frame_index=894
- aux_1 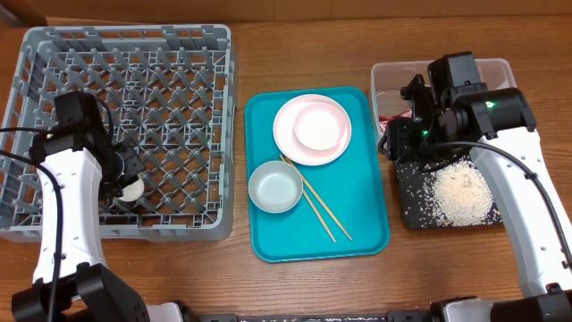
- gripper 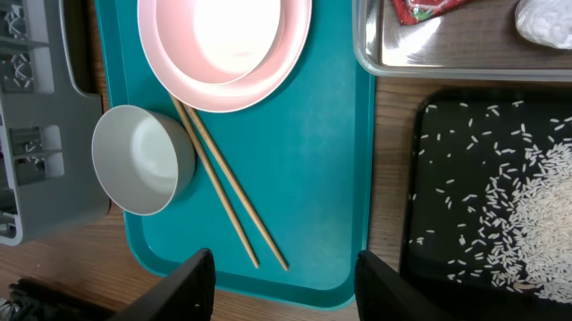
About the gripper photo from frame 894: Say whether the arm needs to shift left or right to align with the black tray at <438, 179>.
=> right
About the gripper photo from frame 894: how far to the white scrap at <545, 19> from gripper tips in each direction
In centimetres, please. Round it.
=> right 17, up 8 and forward 14
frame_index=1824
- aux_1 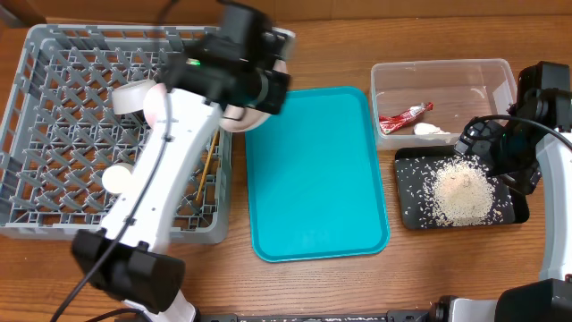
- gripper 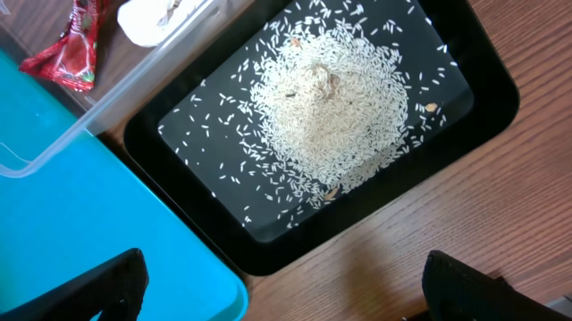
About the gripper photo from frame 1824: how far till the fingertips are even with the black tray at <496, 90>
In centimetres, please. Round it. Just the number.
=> 16
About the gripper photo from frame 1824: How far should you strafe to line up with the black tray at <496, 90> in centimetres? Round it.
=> right 17
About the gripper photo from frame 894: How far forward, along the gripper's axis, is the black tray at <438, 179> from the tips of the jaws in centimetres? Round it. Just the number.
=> 15
